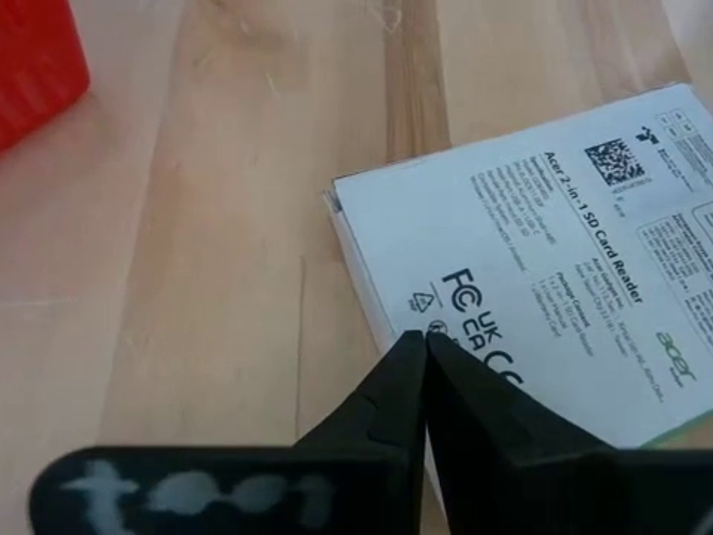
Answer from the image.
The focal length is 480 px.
Query: Find the depth of the point at column 572, row 385. (Unit: cm)
Result: Around 11 cm.
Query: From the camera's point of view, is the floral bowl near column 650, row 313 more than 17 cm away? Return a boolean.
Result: I can't spot any floral bowl.
